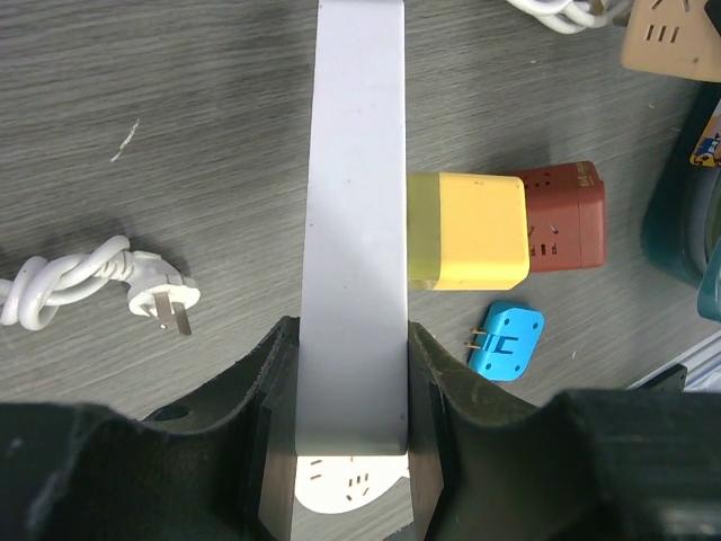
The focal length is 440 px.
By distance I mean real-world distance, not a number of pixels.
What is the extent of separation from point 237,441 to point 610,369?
20.20 inches

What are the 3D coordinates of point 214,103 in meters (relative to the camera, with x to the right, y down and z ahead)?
(-0.072, -0.083, 0.216)

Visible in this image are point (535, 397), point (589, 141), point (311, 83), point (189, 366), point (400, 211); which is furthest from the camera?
point (535, 397)

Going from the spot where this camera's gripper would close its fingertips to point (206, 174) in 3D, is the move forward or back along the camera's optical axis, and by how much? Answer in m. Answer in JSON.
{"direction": "forward", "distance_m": 0.076}

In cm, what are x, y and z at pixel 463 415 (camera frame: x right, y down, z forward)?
(1.5, 2.1, 6.6)

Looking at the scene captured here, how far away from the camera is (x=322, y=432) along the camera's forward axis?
11.7 centimetres

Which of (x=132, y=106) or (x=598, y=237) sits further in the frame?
(x=598, y=237)

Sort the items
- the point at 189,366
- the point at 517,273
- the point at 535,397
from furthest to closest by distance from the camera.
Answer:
1. the point at 535,397
2. the point at 189,366
3. the point at 517,273

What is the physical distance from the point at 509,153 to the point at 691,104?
21.2cm

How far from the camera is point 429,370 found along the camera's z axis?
3.78 inches

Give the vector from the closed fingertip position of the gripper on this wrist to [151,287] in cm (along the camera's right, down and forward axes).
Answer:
(-9.4, -1.1, 5.6)

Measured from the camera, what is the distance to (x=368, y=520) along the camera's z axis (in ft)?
1.243

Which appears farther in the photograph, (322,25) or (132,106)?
(132,106)

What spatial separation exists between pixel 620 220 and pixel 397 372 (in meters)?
0.363

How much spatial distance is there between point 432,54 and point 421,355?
0.216 metres

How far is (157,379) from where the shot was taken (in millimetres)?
250

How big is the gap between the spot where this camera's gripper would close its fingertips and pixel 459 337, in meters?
0.221

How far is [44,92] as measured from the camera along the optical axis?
7.28 inches

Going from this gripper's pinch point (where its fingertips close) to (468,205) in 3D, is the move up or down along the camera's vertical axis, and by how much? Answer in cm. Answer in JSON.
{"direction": "up", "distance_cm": 4.3}

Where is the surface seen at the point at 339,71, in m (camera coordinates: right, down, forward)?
(-0.008, -0.069, 0.150)

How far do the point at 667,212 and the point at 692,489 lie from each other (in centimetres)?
46.5

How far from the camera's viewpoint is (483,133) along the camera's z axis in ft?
0.969

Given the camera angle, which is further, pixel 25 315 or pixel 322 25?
pixel 25 315

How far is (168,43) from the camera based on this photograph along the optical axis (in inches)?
7.83

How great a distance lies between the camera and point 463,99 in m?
0.280

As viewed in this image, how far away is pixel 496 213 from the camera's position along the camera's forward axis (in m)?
0.160

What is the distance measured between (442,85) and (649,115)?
21.6 centimetres
